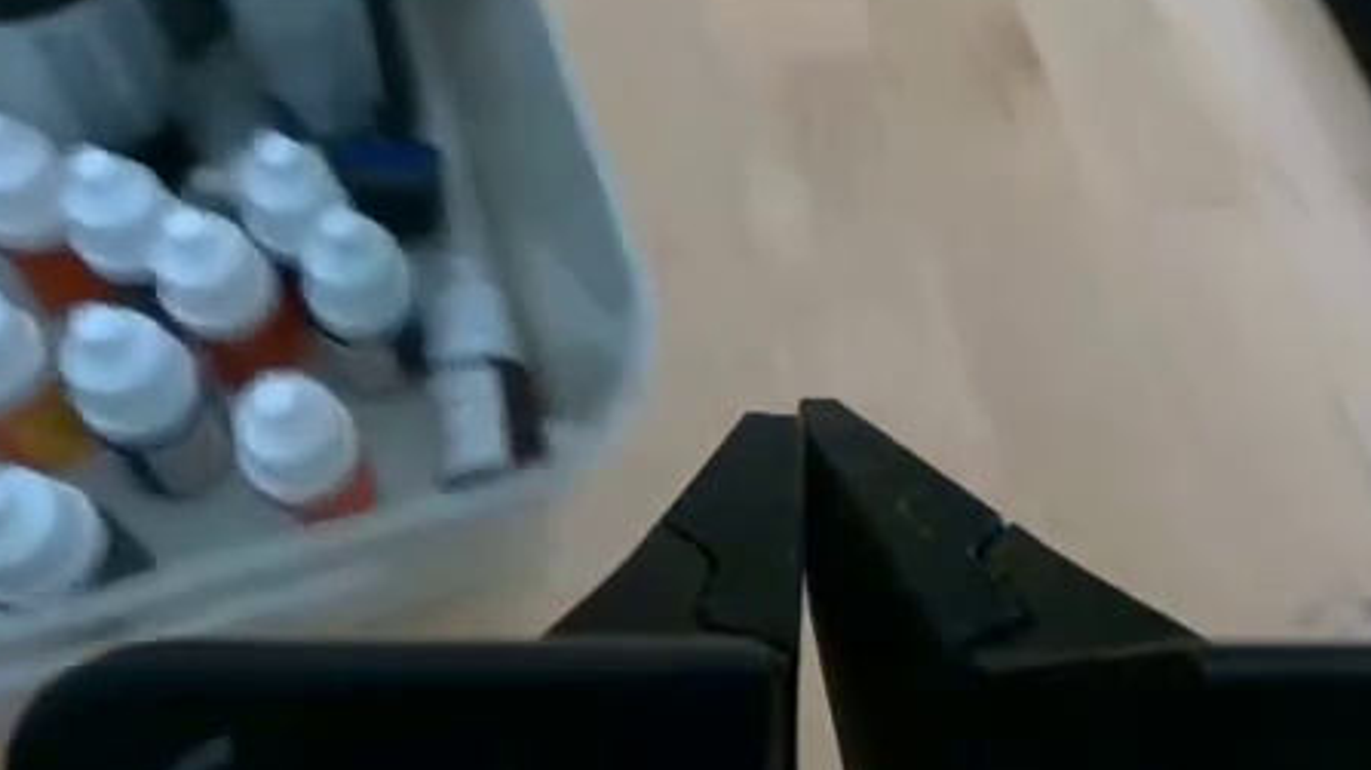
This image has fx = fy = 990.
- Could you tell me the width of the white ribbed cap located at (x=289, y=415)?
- 0.022 metres, roughly.
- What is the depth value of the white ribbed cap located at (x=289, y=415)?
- Close to 0.150 metres.
